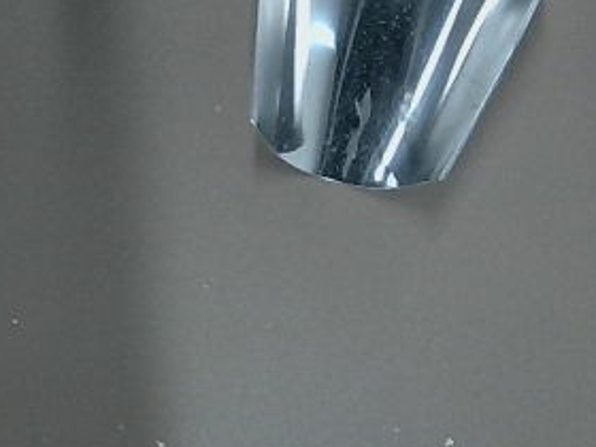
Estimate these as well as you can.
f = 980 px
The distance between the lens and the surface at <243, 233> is 35.5 cm.
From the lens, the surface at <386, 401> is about 36.3 cm away.
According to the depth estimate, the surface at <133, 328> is 35.7 cm from the camera.
